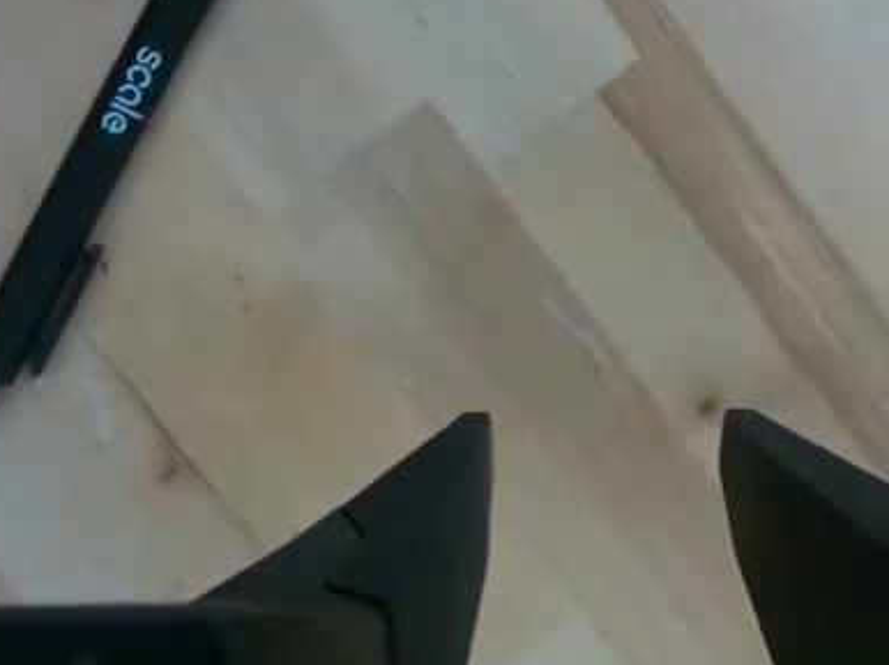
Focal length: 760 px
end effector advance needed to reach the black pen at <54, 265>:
54 mm
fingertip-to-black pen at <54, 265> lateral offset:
Left 115 mm
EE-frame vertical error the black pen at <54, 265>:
Up 13 mm
